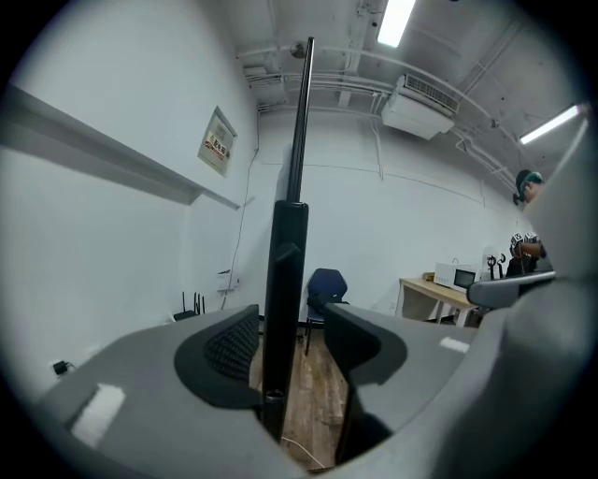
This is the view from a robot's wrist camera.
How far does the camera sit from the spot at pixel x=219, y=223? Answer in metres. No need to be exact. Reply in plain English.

Maybe 1.4 m.

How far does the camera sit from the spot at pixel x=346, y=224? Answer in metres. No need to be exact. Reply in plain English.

Maybe 1.8 m.

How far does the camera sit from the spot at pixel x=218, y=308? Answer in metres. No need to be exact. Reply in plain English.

Maybe 1.5 m.

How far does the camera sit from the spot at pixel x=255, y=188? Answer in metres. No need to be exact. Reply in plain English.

Maybe 1.8 m.

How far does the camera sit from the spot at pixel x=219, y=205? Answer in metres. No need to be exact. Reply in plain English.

Maybe 1.4 m.

